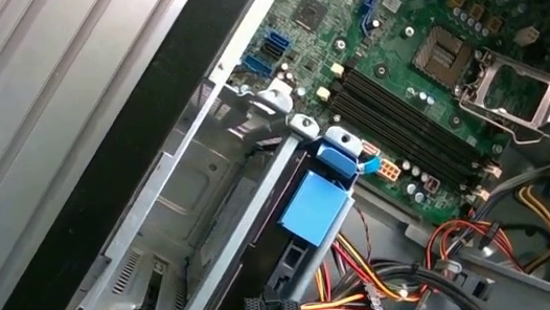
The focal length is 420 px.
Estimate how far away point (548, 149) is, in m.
0.319
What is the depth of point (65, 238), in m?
0.145
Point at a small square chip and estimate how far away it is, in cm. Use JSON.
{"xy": [311, 14], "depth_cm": 31.6}
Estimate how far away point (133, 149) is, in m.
0.148
